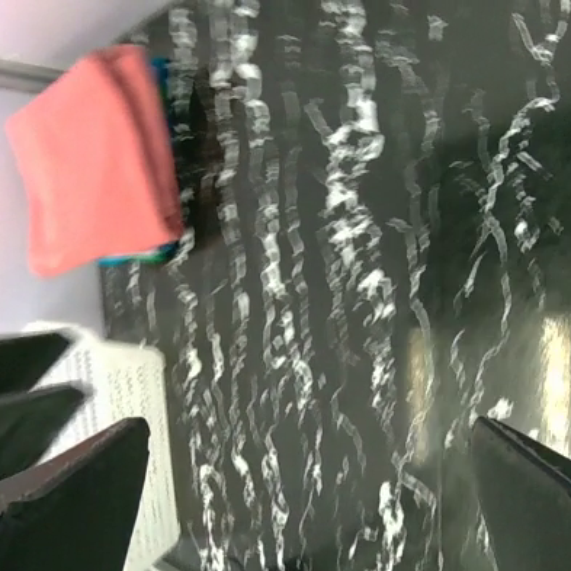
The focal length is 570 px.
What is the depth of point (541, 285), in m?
0.390
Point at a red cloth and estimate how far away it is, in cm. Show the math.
Pixel: (90, 141)
Edges: (76, 64), (109, 254)
Size in the image = sqrt((109 - 76)^2 + (254 - 64)^2) = 193 px
Actual size ≈ 20.8 cm
Distance = focal length * actual size / size in the image = 570 * 20.8 / 193 = 61.4 cm
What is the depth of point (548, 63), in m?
0.365
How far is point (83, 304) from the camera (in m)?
0.895
